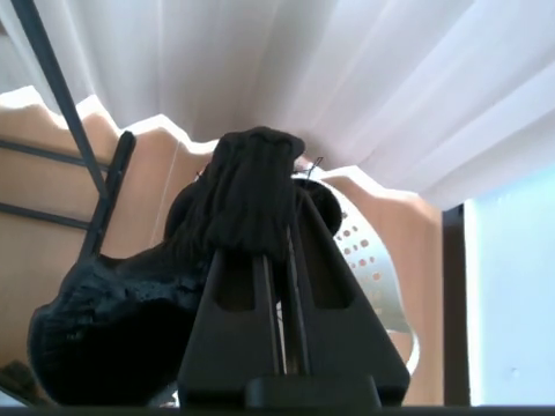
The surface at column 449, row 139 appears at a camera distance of 88.1 centimetres.
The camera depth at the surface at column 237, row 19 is 62.8 centimetres.
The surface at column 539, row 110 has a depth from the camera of 76.2 centimetres.
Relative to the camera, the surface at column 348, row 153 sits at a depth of 102.3 centimetres.
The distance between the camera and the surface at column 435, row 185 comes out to 109.1 centimetres.
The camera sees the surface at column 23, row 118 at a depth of 95.1 centimetres.
